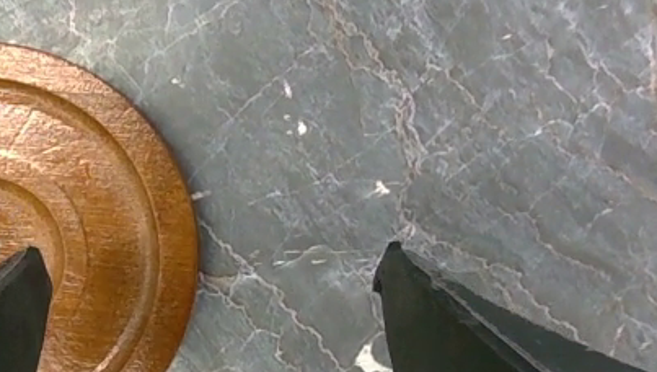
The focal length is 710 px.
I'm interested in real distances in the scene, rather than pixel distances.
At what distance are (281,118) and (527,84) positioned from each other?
0.065 m

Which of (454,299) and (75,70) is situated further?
(75,70)

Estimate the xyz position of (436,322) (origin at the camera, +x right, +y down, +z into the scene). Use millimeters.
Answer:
(17, 22, 117)

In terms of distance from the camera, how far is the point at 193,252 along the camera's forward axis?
17.6cm

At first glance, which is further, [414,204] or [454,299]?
[414,204]

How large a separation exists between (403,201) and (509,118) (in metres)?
0.035

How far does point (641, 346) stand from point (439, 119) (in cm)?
8.1

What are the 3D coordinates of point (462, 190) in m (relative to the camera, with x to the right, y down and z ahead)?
(0.034, 0.001, 0.193)

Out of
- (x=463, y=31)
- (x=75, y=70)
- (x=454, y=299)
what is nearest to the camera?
(x=454, y=299)

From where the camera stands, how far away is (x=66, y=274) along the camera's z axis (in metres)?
0.173

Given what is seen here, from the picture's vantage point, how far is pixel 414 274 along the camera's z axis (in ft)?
0.424

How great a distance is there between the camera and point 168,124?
0.597 feet

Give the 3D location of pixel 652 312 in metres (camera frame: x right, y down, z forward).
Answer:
(0.084, 0.033, 0.201)

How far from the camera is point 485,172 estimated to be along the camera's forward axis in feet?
0.634

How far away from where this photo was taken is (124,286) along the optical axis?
6.90 inches

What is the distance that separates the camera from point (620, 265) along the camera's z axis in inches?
7.83

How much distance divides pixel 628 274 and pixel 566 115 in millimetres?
45

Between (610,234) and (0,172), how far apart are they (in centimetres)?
16.0

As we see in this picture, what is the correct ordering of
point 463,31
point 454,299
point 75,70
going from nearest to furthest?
point 454,299 < point 75,70 < point 463,31

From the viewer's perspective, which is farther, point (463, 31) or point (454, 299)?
point (463, 31)

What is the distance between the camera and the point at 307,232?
0.188m

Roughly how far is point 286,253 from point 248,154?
2.8 centimetres

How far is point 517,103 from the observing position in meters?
0.193
